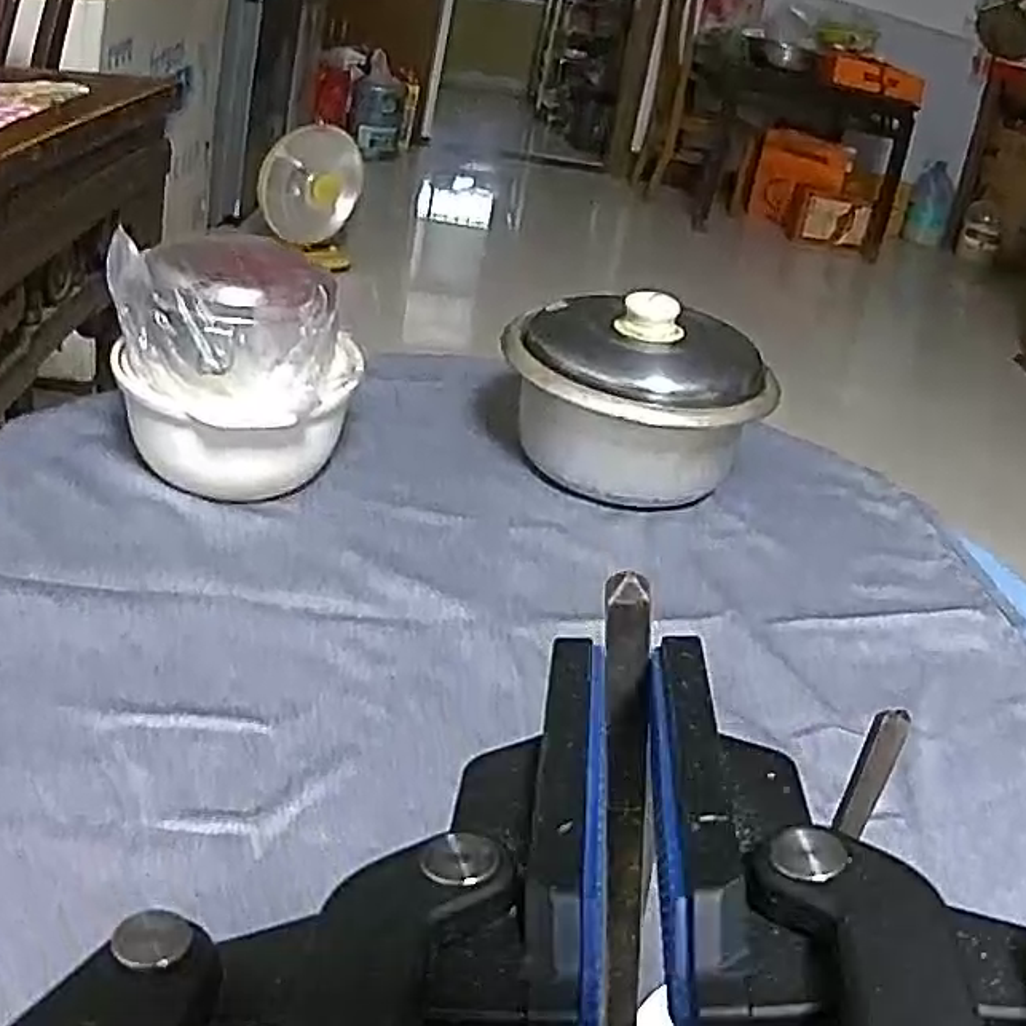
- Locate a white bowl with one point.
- column 238, row 422
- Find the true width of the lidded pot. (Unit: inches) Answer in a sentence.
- The estimated width of the lidded pot is 8.0 in.
